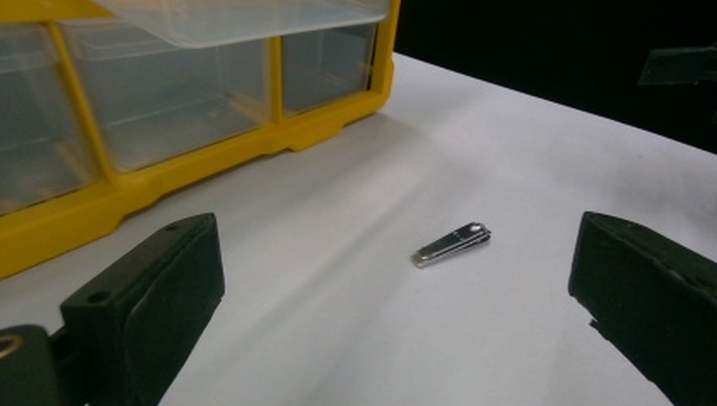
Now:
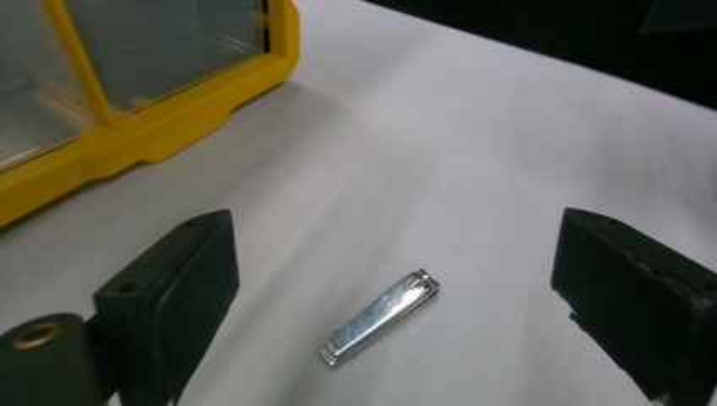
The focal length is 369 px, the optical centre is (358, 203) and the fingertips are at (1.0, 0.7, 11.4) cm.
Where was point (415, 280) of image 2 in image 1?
[476, 227]
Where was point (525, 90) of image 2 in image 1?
[562, 132]
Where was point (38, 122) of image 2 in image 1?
[232, 118]
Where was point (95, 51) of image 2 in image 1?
[284, 75]
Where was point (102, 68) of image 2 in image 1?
[284, 86]
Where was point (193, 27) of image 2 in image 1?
[317, 72]
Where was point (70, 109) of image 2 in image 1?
[252, 111]
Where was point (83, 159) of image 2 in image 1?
[263, 139]
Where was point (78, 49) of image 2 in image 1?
[276, 73]
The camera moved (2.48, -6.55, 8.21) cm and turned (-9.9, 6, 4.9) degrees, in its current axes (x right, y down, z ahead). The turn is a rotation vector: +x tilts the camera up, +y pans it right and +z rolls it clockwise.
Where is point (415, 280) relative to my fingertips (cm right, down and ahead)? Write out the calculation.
Same point in image 1: (476, 227)
Lens distortion: small
Corrected for the turn = (476, 227) rotated by (9.9, -6, -4.9) degrees = (434, 155)
Parallax in y = 155 - 280 = -125 px
Pixels from centre = 155 - 203 = -48 px
Depth = (focal length · move down - pixels from centre · move ahead) / parallax = (369 · (-6.55) - (-48) · 8.21) / (-125) = (-2416.95 - (-394.08)) / (-125) = -2022.87 / (-125) = 16.2 cm
Right of the camera = (x - centre x) · depth / focal length = (415 - 358) · 16.2 / 369 = 2.5 cm
Down from the camera = (y - centre y) · depth / focal length = (280 - 203) · 16.2 / 369 = 3.4 cm
Offset = (right, down, depth) - fingertips = (2.5, 3.4, 16.2) - (1.0, 0.7, 11.4) = (1.5, 2.7, 4.8) cm
Between the fingers? no
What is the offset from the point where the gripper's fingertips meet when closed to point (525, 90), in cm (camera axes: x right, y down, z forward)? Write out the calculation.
Same point in image 1: (562, 132)
Lens distortion: small
Corrected for the turn = (562, 132) rotated by (9.9, -6, -4.9) degrees = (514, 52)
Parallax in y = 52 - 90 = -38 px
Pixels from centre = 52 - 203 = -151 px
Depth = (focal length · move down - pixels from centre · move ahead) / parallax = (369 · (-6.55) - (-151) · 8.21) / (-38) = (-2416.95 - (-1239.71)) / (-38) = -1177.24 / (-38) = 31.0 cm
Right of the camera = (x - centre x) · depth / focal length = (525 - 358) · 31.0 / 369 = 14.0 cm
Down from the camera = (y - centre y) · depth / focal length = (90 - 203) · 31.0 / 369 = -9.5 cm
Offset = (right, down, depth) - fingertips = (14.0, -9.5, 31.0) - (1.0, 0.7, 11.4) = (13.0, -10.2, 19.6) cm
Between the fingers? no
